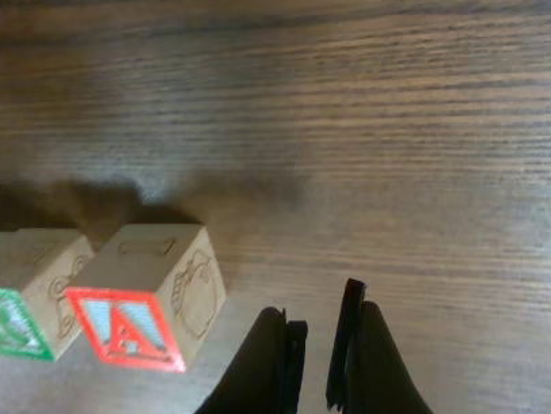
Suppose a calibration error shifted a marker from the block at (145, 293) to the cube at (3, 273). In which direction is the shift, left or right? Left.
If the block at (145, 293) is nudged a bit to the left in the camera view, does the horizontal gap between it and the cube at (3, 273) shrink? Yes.
